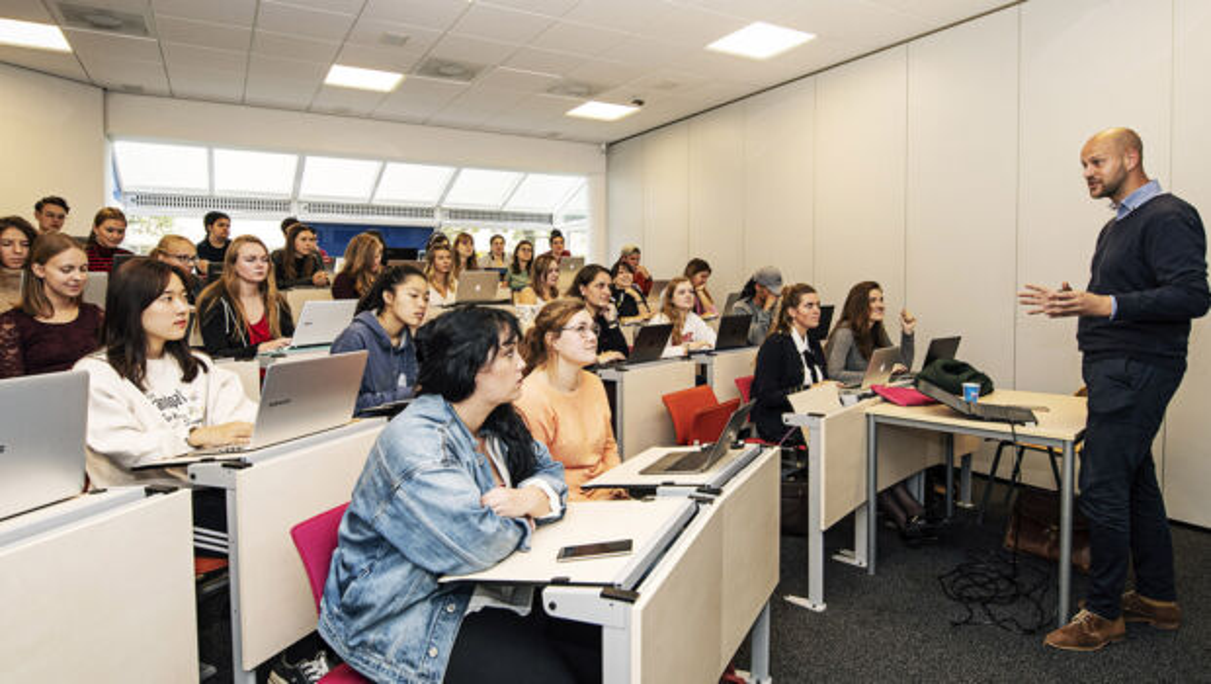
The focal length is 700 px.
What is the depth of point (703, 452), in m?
2.059
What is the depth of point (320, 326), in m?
3.605
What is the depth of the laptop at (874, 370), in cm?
374.1
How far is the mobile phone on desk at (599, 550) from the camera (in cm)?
140.4
